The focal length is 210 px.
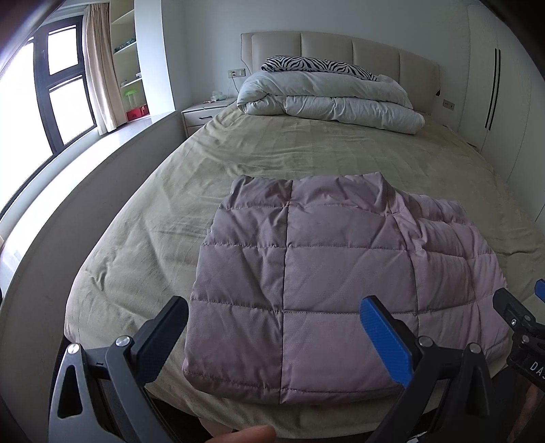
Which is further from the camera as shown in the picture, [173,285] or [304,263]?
[173,285]

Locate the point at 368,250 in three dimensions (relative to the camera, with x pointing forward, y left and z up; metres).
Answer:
(0.211, -0.103, -0.015)

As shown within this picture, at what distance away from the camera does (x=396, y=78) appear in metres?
1.253

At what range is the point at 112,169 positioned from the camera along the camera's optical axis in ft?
3.305

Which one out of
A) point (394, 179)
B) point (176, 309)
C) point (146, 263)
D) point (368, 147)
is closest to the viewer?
point (176, 309)

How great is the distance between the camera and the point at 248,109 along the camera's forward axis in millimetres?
941

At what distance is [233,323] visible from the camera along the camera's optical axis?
193 millimetres

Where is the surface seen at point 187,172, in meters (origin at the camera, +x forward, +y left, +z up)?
(0.546, 0.245, 0.183)

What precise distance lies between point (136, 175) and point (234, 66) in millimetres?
1417

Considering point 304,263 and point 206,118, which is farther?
point 206,118

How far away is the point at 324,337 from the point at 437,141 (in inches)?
50.99

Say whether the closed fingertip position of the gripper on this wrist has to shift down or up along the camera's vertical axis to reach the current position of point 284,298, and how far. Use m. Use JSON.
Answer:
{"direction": "down", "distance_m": 0.029}

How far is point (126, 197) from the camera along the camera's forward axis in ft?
3.883

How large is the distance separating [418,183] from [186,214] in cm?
64.0

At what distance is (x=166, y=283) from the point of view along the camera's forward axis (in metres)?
0.303

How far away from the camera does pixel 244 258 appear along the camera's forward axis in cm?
23.9

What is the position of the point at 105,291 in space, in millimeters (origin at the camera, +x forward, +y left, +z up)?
(282, 305, -100)

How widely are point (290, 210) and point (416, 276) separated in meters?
0.181

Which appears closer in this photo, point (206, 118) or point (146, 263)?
point (146, 263)

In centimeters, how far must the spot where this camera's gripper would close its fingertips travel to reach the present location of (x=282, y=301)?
8.6

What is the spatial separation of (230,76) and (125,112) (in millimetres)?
1238

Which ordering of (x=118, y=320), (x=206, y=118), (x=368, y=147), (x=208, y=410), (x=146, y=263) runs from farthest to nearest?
(x=206, y=118), (x=368, y=147), (x=146, y=263), (x=118, y=320), (x=208, y=410)

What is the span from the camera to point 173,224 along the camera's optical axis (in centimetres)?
39.4

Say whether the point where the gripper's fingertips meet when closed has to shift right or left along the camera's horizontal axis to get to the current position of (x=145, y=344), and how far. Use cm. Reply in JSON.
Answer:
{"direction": "left", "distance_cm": 5.1}

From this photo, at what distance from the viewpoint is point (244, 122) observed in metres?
0.866

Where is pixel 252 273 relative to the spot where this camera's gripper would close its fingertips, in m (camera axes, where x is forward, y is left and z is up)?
(0.097, 0.022, -0.006)

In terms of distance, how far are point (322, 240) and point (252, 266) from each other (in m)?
0.084
